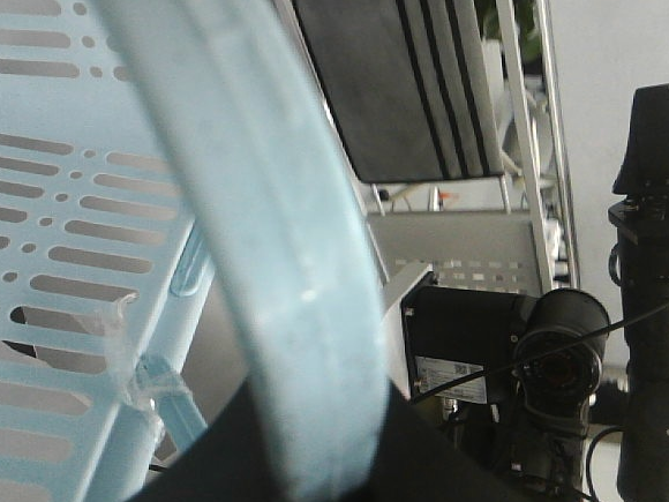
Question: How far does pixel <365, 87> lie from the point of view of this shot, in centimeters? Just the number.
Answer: 105.1

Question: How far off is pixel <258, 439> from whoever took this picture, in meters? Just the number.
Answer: 0.073

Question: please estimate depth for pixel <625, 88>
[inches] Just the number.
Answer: 36.0

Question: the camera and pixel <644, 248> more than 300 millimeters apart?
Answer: yep

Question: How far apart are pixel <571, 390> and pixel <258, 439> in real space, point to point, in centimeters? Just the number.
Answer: 46.3

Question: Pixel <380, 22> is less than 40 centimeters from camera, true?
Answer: nope

